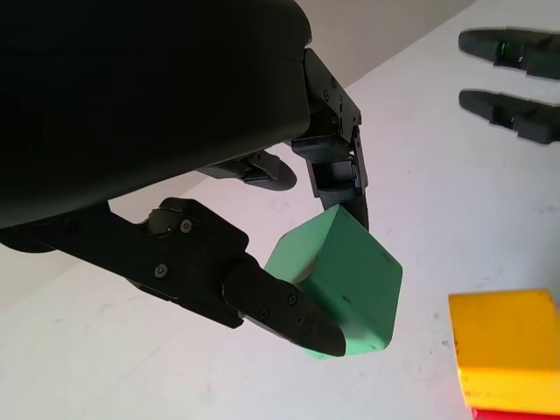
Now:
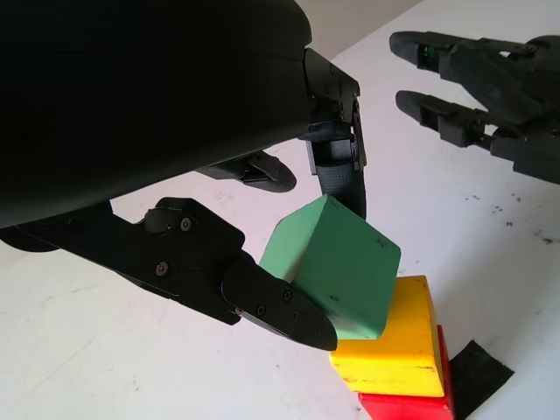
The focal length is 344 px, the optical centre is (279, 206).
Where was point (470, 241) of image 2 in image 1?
[546, 258]
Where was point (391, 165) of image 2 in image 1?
[448, 179]
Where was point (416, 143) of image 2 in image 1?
[471, 156]
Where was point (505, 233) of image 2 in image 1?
out of view
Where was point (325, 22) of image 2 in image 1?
[362, 34]
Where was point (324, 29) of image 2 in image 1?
[361, 41]
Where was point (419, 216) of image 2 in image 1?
[486, 231]
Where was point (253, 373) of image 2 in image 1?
[332, 394]
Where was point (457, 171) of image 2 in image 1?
[521, 185]
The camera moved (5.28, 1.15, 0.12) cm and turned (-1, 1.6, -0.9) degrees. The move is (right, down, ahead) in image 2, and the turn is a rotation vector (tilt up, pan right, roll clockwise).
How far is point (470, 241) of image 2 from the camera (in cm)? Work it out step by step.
In image 1: (546, 258)
Lens distortion: small
With the camera's turn undone = (546, 258) rotated by (1, -1.6, 0.9) degrees = (530, 255)
Disparity in x = 530 - 470 = 60 px
Pixels from centre = 530 - 279 = 251 px
Depth = (focal length * move right - pixels from centre * move ahead) / disparity = (344 * 5.28 - 251 * 0.12) / 60 = (1816.32 - 30.12) / 60 = 1786.2 / 60 = 29.8 cm
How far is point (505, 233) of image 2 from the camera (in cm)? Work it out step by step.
In image 1: out of view, so can't triangulate
Estimated depth ~ 28.6 cm
